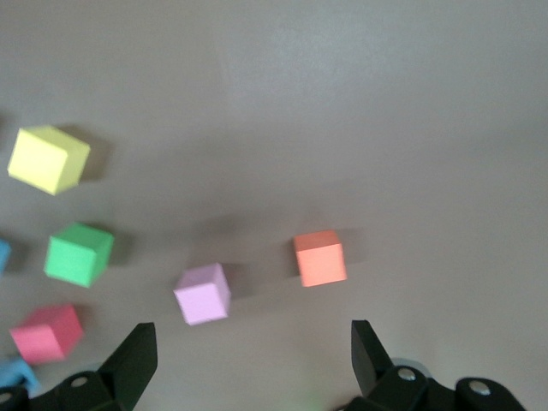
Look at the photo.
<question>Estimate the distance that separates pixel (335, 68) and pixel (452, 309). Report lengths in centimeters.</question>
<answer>46.0 cm</answer>
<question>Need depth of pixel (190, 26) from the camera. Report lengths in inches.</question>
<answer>17.1 in</answer>
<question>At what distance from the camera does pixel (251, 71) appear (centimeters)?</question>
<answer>45.3 cm</answer>
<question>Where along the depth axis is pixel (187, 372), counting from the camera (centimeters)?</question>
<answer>61.0 cm</answer>
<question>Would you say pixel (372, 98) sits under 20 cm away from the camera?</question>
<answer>no</answer>
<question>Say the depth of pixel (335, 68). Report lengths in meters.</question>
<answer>0.456 m</answer>
